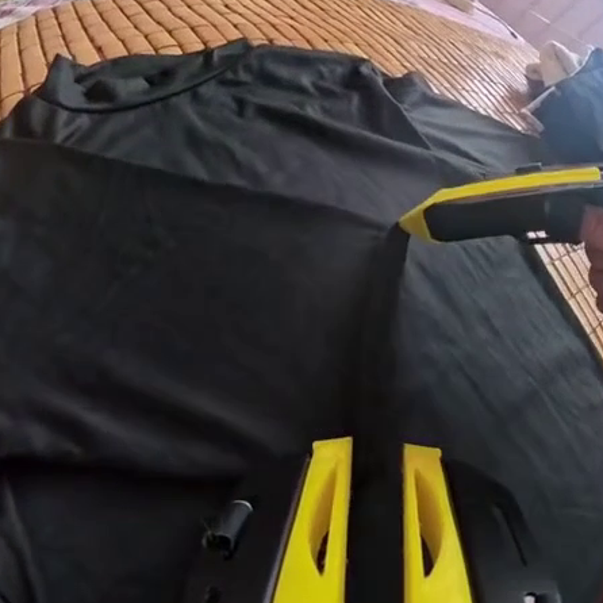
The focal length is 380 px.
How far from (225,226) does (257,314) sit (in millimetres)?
73

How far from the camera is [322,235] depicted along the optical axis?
287 millimetres

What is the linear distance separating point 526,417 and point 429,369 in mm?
96

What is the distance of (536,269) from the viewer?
0.352 m

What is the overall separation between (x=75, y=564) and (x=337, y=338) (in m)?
0.194

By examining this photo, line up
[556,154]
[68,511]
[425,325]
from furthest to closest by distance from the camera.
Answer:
[556,154], [425,325], [68,511]

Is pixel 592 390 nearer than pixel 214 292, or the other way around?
pixel 214 292

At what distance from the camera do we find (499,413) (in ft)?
0.814

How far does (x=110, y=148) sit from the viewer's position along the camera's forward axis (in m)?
0.286

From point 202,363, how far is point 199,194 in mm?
132

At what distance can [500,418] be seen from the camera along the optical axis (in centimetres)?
24.5

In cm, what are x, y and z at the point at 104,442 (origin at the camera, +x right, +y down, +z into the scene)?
(-10.3, 6.3, 17.6)

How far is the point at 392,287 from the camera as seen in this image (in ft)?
0.911

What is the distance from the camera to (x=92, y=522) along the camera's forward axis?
0.505 feet

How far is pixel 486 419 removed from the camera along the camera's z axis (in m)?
0.241

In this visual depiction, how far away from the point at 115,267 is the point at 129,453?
11.4 centimetres

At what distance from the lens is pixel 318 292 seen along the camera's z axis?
0.843 ft

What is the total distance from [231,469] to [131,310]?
0.358 ft

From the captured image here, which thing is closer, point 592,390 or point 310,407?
point 310,407

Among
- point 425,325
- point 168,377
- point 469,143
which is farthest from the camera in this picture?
point 469,143

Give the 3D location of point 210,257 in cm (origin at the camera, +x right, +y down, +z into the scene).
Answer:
(-5.8, -3.0, 25.2)

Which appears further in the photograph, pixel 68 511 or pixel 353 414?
pixel 353 414

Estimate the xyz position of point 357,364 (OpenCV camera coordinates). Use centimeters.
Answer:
(3.5, 3.8, 23.5)
